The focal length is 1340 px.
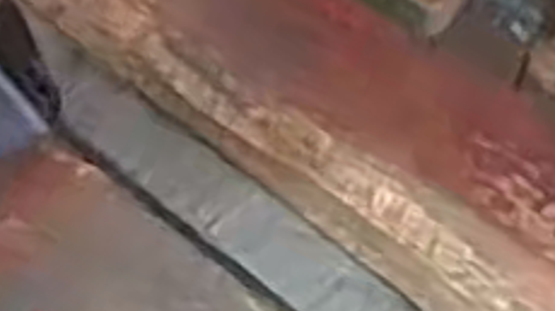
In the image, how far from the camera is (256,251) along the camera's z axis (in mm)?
323

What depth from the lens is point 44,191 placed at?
336mm

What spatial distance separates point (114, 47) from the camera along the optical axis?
353mm

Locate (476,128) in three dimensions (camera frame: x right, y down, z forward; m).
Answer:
(0.051, -0.007, 0.345)

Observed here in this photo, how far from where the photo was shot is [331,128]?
347mm

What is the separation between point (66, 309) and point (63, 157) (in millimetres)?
38

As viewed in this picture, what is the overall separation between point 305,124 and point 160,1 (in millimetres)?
51

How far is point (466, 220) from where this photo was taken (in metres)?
0.341

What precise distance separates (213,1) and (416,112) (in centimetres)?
6.0

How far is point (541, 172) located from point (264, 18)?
3.22 inches

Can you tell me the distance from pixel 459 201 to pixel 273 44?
63 mm

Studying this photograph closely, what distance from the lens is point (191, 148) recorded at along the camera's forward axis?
13.04 inches

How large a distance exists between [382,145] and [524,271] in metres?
0.048

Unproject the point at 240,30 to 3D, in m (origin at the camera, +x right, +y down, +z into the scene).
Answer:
(-0.010, -0.033, 0.351)

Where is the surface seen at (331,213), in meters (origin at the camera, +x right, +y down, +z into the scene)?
(0.014, 0.015, 0.340)

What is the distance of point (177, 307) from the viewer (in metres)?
0.333

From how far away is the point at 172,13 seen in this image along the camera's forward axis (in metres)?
0.355

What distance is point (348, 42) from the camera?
349 millimetres
